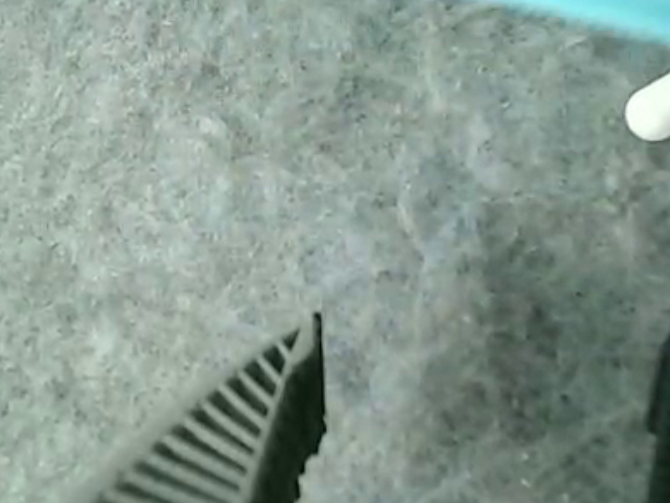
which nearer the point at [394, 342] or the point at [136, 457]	The point at [136, 457].
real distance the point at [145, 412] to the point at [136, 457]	85 millimetres.
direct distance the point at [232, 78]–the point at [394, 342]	77 millimetres.
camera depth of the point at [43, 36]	219 millimetres.
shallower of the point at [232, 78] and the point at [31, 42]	The point at [232, 78].
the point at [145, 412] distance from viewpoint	178 millimetres.
